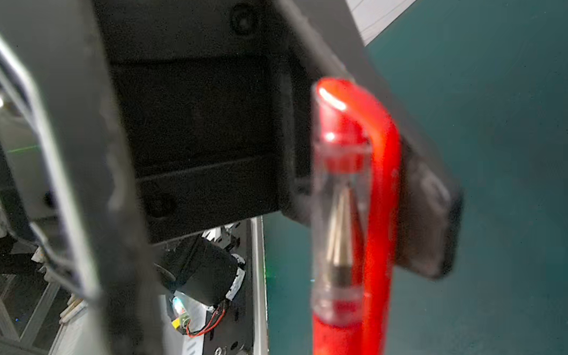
Looking through the camera, the spot at pixel (522, 125) is about 11.6 inches away.
The camera sees the spot at pixel (191, 287) at a depth of 16.3 inches.
Measured from the camera, the spot at pixel (527, 310) is 8.4 inches away.
The additional distance from the camera to the spot at pixel (385, 10), beyond the spot at pixel (543, 346), is 15.3 inches.
By my estimate, the spot at pixel (491, 74) is 14.0 inches from the camera.
From the spot at pixel (468, 36) to the spot at pixel (191, 287) it is 16.9 inches.
